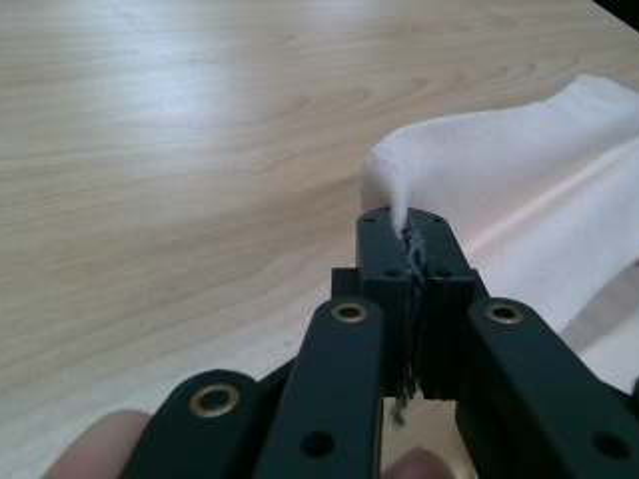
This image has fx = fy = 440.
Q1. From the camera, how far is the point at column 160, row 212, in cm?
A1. 18 cm

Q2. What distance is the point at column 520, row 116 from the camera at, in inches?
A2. 6 in

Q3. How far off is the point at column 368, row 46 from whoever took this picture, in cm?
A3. 30 cm

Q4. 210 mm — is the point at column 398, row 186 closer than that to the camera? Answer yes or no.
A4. yes

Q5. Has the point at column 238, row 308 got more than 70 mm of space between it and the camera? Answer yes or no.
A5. yes

